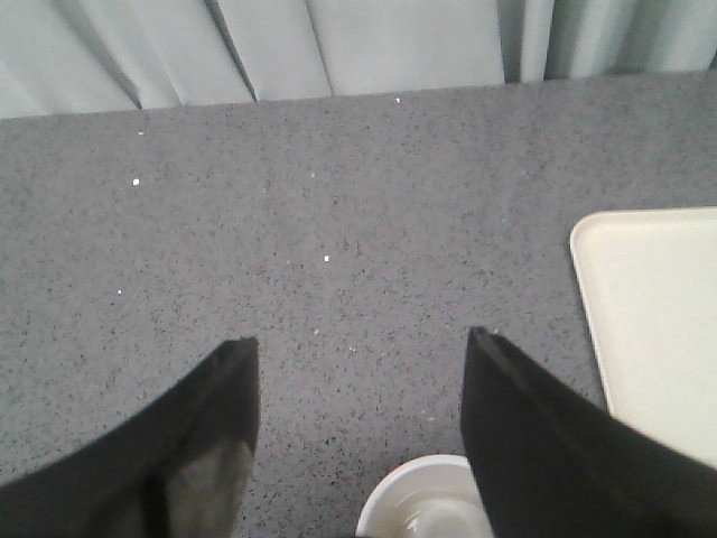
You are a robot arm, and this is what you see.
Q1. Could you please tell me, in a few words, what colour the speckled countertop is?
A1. Grey with light specks

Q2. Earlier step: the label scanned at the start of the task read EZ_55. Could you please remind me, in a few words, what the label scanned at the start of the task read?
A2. EZ_55

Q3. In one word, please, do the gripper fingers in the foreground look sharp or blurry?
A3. Blurry

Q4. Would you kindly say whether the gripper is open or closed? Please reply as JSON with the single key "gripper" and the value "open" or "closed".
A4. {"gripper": "open"}

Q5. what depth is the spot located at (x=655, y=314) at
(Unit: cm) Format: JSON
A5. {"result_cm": 42.4}

